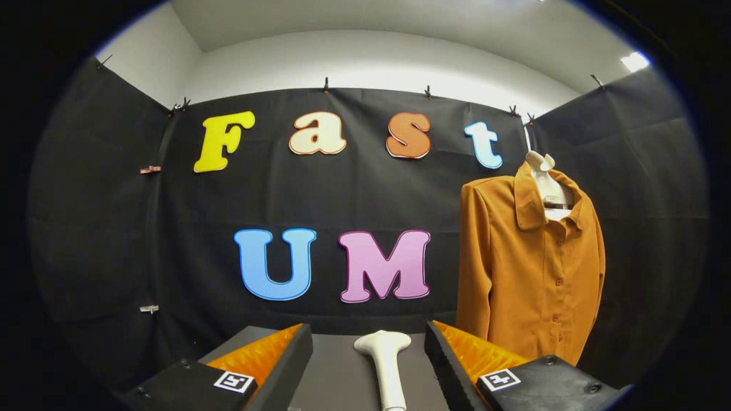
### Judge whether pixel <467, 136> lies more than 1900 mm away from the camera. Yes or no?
No

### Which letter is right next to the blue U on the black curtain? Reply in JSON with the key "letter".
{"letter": "M"}

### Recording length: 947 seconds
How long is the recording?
The recording is 947 seconds long.

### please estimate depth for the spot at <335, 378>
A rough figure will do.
Roughly 309 mm from the viewpoint.

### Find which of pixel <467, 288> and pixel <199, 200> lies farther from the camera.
Pixel <199, 200> is deeper.

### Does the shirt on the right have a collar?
Yes, it has a collar.

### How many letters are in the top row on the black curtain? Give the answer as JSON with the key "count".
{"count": 4}

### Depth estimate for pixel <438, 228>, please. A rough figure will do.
931 mm from the camera.

